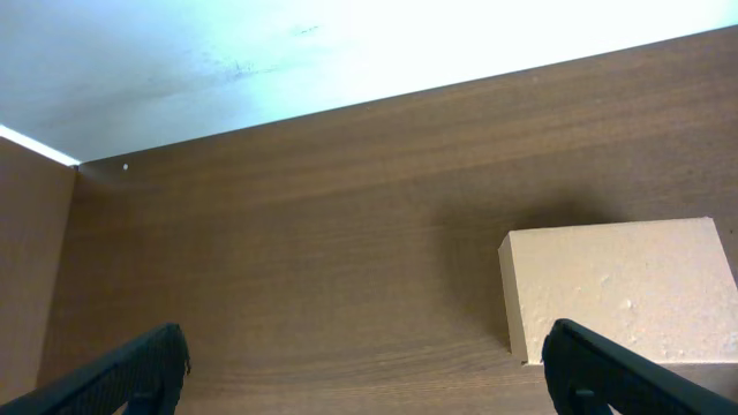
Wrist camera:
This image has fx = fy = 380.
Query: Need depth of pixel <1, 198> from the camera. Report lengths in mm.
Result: 579
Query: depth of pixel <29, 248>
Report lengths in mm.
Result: 602
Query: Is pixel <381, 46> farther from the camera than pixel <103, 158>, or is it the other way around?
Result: pixel <103, 158>
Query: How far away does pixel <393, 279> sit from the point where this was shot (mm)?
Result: 519
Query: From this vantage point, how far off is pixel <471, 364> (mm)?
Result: 465
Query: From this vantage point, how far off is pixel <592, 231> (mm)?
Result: 389
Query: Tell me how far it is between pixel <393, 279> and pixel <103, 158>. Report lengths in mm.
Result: 598
